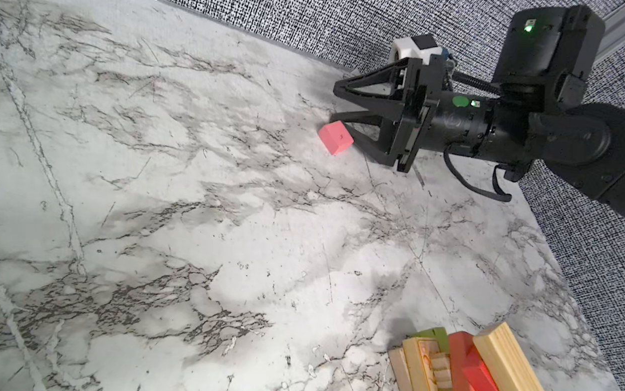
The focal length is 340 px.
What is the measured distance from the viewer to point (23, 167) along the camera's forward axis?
20.0cm

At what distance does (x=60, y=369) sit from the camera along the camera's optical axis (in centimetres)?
15.8

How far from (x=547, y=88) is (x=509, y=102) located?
0.034m

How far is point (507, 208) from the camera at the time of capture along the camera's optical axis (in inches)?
23.31

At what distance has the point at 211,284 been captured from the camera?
0.772ft

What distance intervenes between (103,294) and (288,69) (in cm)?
32.7

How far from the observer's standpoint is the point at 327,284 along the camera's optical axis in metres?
0.301

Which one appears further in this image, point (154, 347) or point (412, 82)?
point (412, 82)

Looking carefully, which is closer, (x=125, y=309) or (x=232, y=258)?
(x=125, y=309)

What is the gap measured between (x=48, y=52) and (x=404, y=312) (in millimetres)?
377

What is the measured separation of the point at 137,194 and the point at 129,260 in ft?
0.165

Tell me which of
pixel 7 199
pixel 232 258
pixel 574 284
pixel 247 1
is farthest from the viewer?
pixel 574 284

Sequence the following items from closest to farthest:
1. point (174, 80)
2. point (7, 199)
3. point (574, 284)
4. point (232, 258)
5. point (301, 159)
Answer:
point (7, 199) < point (232, 258) < point (174, 80) < point (301, 159) < point (574, 284)

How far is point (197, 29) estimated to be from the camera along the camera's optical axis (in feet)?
1.214

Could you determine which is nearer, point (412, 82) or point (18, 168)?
point (18, 168)

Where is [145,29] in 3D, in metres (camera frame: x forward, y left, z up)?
(0.326, 0.162, 0.148)

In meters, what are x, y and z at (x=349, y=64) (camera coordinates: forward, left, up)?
(0.556, -0.050, 0.180)

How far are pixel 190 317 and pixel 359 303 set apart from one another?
16.0 cm

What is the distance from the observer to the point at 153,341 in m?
0.193

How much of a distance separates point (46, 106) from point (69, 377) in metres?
0.180

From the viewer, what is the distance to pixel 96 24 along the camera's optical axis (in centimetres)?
29.4

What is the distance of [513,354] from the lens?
250 millimetres

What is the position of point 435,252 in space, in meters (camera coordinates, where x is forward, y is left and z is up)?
(0.420, -0.142, -0.067)
